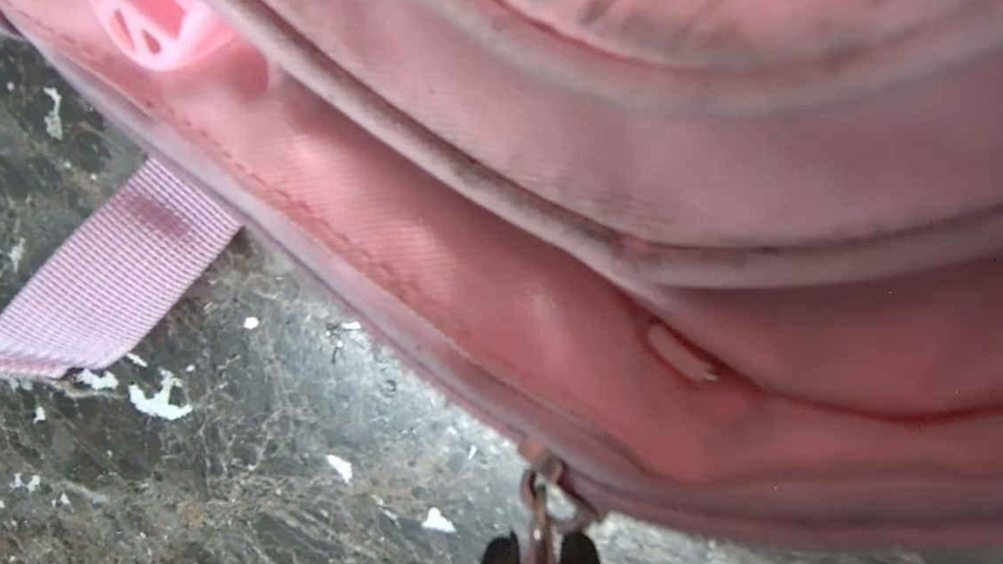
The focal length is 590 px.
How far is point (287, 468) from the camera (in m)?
0.16
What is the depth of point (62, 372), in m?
0.16
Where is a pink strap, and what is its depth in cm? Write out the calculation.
Pixel: (153, 237)
Edge pixels: (55, 252), (137, 340)
Size in the image = sqrt((137 - 55)**2 + (340 - 252)**2) = 120 px
Actual size ~ 2.7 cm
Distance = focal length * actual size / size in the image = 590 * 2.7 / 120 = 13.3 cm
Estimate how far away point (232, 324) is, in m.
0.15
